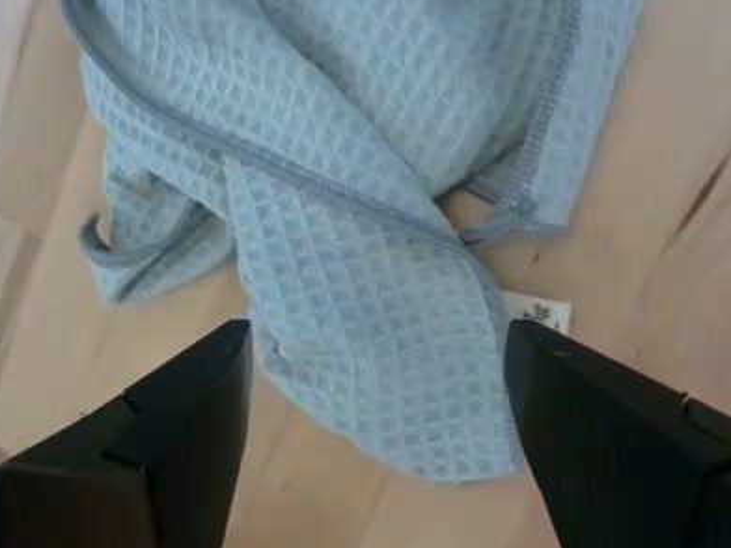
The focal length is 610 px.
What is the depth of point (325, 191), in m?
0.211
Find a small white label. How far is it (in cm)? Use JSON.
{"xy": [552, 310], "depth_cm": 21.3}
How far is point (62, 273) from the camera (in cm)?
28.8
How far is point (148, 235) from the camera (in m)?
0.267
